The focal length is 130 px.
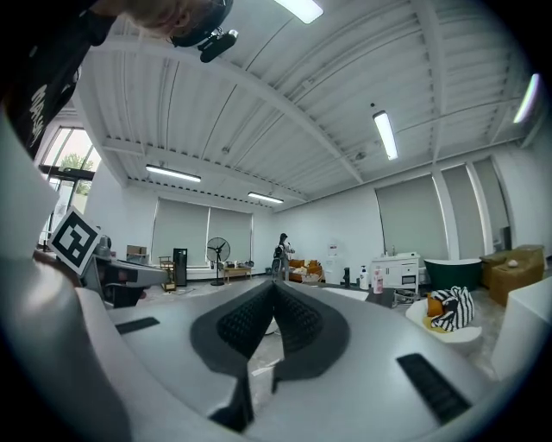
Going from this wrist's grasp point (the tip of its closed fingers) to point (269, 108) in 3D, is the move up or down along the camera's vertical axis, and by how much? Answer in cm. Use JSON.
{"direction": "up", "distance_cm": 148.8}

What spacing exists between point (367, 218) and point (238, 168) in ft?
11.254

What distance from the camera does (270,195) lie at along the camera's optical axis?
4.367 meters

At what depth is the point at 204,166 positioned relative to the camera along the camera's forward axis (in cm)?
234.9

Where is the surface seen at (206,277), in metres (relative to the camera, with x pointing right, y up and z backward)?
(-2.205, -1.871, -3.565)

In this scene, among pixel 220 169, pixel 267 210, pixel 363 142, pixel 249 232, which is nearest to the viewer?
pixel 363 142

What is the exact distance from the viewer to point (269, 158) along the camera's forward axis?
2.455 m

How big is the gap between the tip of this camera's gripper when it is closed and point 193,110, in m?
2.194

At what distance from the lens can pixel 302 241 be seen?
176.65 inches

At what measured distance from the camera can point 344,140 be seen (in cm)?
190.1

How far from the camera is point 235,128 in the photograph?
66.03 inches

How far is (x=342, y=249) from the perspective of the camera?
131.48 inches

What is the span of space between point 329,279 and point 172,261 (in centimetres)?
455.7

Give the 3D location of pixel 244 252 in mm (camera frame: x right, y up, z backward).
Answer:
(-1238, -1323, -4787)

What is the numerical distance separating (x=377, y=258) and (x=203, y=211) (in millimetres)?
5139

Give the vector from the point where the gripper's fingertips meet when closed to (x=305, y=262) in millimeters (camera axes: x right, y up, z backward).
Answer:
(946, -1375, -3913)

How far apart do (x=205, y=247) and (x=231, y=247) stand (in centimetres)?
92.6

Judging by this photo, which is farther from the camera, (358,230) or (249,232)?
(249,232)

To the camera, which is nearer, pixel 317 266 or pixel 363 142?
pixel 363 142

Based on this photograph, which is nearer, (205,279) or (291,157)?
(291,157)

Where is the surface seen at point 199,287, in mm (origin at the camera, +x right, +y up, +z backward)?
(-2042, -1852, -2888)

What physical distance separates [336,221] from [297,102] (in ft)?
10.397

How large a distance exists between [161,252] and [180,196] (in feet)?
6.094

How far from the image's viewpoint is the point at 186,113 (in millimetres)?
1269

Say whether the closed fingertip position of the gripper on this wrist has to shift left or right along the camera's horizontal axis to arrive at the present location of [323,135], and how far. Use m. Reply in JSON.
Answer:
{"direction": "right", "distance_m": 0.713}

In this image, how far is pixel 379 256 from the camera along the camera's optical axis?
260.1 centimetres

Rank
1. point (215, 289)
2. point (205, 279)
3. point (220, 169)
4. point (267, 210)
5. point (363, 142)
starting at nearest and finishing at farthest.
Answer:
point (363, 142), point (220, 169), point (215, 289), point (205, 279), point (267, 210)
